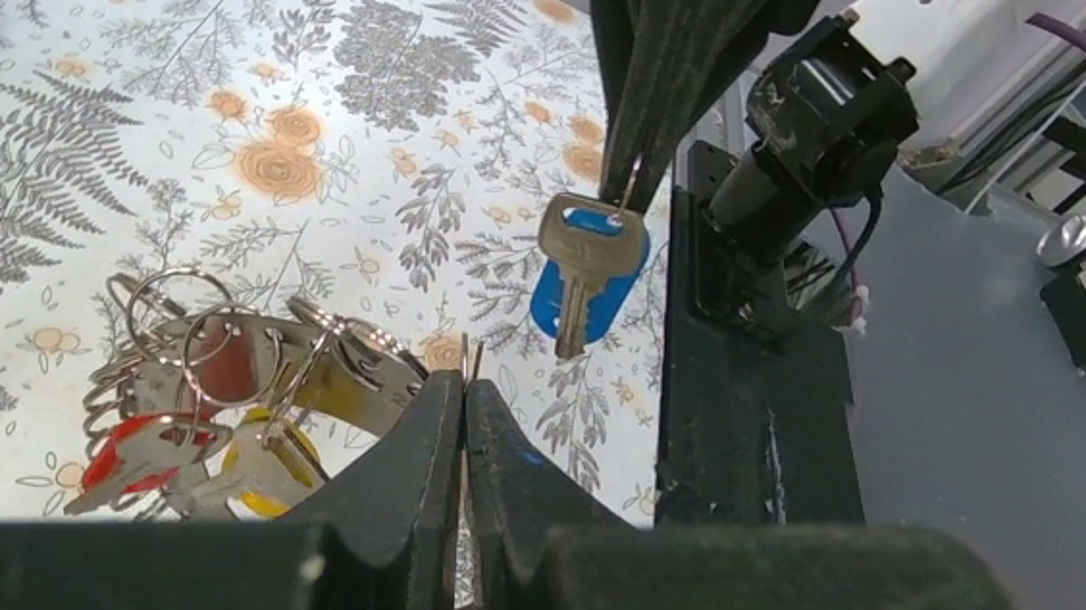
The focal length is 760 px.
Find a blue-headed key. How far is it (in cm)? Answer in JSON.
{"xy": [592, 264], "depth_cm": 17.7}
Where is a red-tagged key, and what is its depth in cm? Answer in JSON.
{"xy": [129, 451], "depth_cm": 16.7}
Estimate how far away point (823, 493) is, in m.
0.40
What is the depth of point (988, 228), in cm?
71.2
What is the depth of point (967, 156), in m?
0.71
